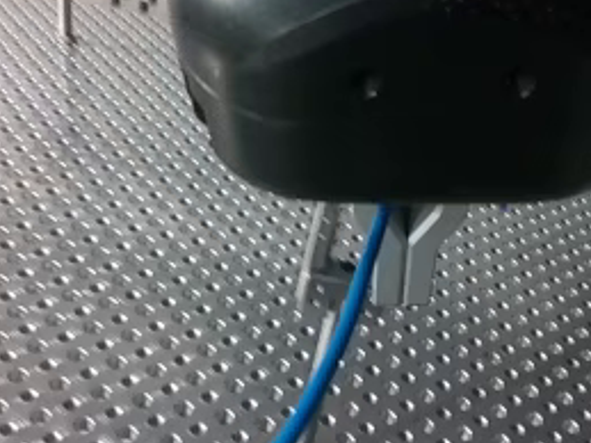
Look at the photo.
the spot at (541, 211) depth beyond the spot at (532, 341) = 12.9 cm.
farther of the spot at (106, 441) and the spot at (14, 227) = The spot at (14, 227).
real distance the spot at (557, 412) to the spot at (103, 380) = 24.0 cm.
